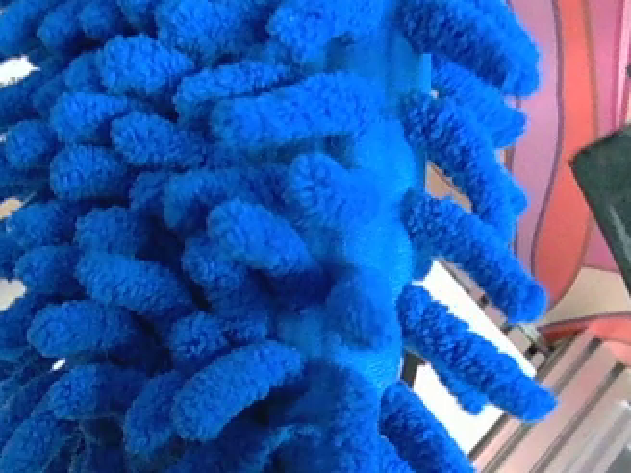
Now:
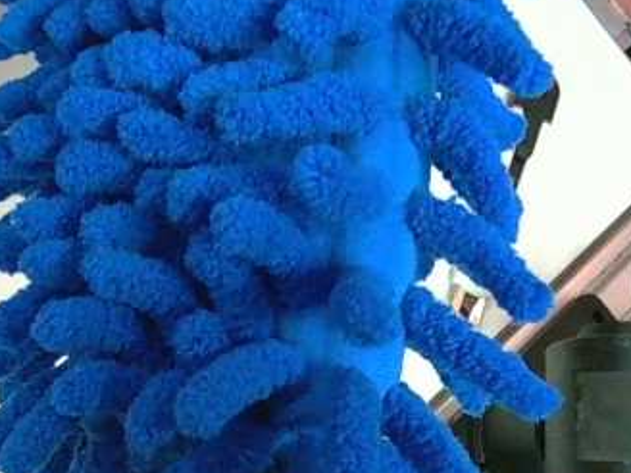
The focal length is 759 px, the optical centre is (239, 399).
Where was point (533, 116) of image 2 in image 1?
[410, 361]
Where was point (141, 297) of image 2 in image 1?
moved
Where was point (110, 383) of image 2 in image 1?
moved
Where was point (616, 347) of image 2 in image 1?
out of view
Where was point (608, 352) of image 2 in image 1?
out of view
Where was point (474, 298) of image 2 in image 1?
out of view
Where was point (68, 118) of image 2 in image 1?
moved
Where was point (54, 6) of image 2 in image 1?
moved
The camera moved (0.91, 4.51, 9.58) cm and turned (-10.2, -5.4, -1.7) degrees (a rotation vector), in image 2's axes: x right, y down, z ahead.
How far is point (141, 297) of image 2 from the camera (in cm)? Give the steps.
Match in image 1: it moved, so can't triangulate
Depth by eye ≈ 10.1 cm
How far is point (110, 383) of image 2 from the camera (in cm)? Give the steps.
Match in image 1: it moved, so can't triangulate
Depth by eye ≈ 10.4 cm
